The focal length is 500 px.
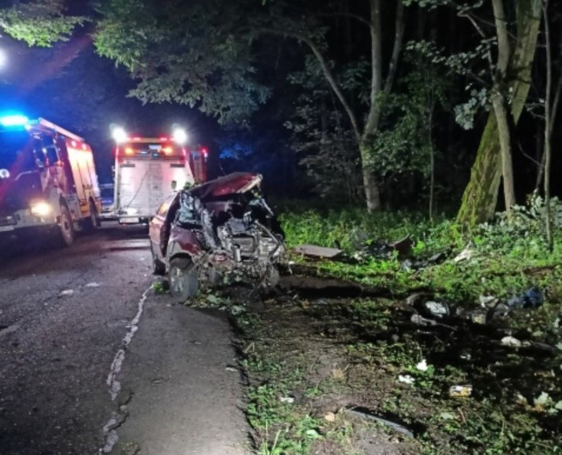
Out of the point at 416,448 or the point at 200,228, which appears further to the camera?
the point at 200,228

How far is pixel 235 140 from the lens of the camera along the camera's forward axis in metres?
27.0

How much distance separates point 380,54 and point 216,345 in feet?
32.9

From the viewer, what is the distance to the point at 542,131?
1770 centimetres

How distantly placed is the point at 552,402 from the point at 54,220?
12079mm

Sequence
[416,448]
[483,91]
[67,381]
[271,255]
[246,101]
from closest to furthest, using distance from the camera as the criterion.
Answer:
[416,448], [67,381], [271,255], [483,91], [246,101]

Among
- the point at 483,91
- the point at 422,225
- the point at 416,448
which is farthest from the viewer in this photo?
the point at 422,225

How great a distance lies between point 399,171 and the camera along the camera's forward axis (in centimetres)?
1309

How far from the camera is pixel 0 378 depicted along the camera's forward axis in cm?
520

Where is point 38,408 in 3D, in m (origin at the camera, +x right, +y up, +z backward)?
(-2.21, -1.65, -4.55)

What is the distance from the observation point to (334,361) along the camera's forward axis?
5.15 m

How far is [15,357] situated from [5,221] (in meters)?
7.39

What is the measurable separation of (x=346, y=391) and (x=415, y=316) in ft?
7.50

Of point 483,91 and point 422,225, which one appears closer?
point 483,91

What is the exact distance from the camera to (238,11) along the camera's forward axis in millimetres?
12727

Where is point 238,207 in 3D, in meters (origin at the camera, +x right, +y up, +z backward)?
(-0.72, 0.34, -8.53)

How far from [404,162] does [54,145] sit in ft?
31.5

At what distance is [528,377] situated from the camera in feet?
15.4

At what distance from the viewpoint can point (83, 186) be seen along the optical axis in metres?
16.8

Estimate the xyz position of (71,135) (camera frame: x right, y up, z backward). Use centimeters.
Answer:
(-694, 304, -1659)

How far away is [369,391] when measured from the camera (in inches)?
177

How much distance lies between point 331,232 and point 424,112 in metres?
4.06
